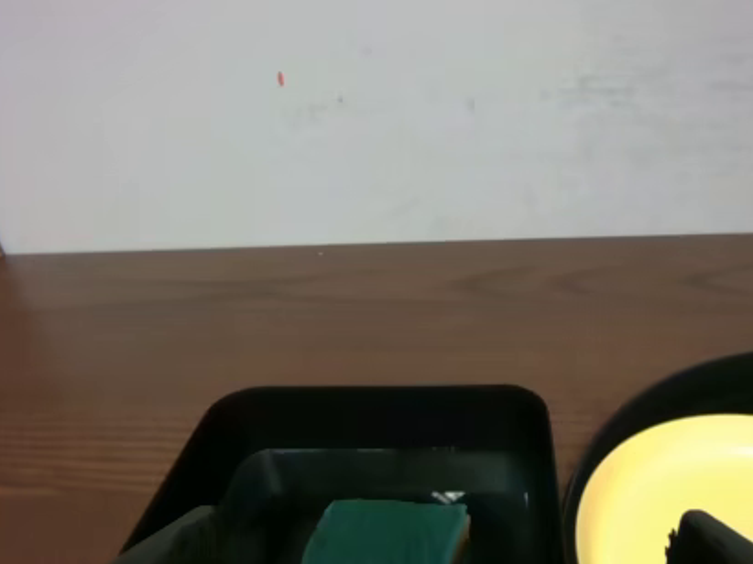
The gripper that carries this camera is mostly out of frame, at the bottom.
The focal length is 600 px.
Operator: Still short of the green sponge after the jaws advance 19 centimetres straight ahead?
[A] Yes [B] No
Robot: B
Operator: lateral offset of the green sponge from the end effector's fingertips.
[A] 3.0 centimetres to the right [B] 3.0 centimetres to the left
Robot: B
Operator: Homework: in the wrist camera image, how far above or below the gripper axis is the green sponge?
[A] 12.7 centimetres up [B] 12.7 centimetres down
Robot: B
